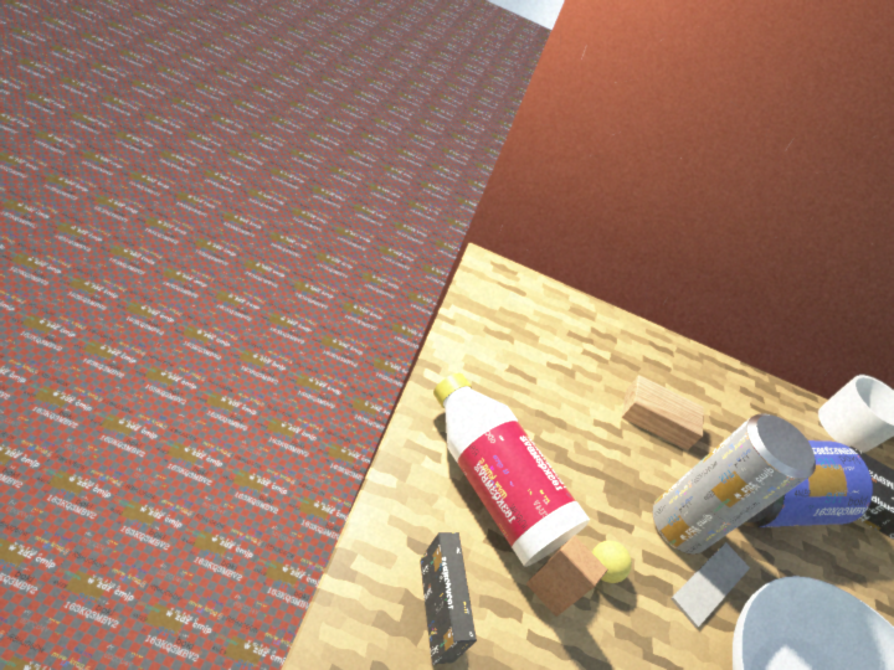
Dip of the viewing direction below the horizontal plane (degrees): 44°
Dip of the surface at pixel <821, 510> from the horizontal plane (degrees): 68°
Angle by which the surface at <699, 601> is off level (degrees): 0°
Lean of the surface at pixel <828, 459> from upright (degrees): 87°
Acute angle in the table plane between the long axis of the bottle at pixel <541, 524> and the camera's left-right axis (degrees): 57°
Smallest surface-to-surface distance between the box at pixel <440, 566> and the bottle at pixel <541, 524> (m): 0.044 m
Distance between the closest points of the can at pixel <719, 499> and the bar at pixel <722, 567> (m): 0.008 m
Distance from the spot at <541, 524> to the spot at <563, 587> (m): 0.044 m
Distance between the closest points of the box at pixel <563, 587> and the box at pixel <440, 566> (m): 0.063 m
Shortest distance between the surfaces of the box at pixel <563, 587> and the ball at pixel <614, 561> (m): 0.027 m
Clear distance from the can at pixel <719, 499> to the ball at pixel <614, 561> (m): 0.054 m
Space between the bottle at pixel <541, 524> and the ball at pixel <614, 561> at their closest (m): 0.018 m
